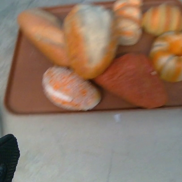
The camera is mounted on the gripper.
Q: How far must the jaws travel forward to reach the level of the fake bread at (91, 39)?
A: Around 0.200m forward.
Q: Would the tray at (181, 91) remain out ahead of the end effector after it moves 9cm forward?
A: Yes
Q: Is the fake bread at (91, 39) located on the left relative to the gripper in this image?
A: Yes
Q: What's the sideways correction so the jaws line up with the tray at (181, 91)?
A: Approximately 0.143m to the right.
